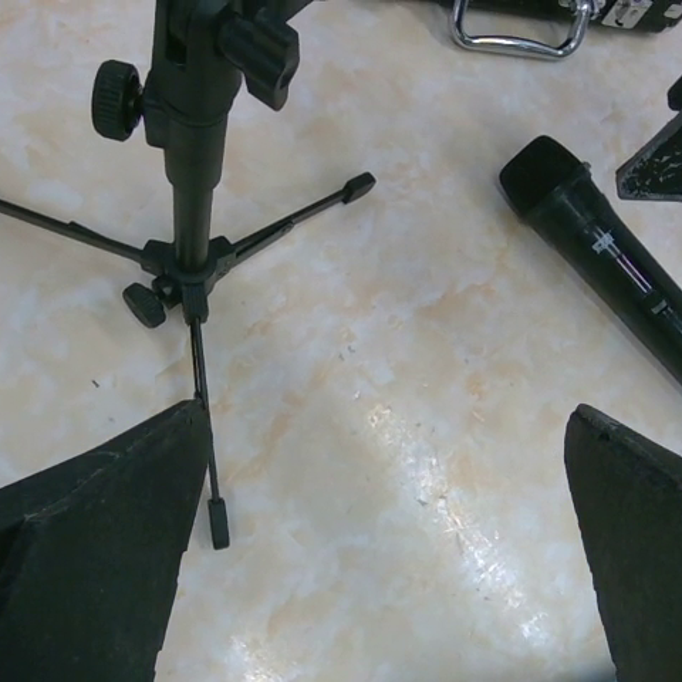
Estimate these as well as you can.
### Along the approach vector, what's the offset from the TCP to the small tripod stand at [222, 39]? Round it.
7 centimetres or so.

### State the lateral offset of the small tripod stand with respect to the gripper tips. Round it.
4 centimetres left to line up with the small tripod stand.

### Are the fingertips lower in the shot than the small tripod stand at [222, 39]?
Yes.

